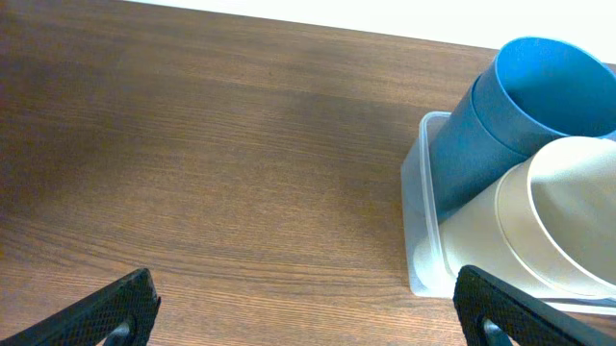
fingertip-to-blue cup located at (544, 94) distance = 28.2 centimetres
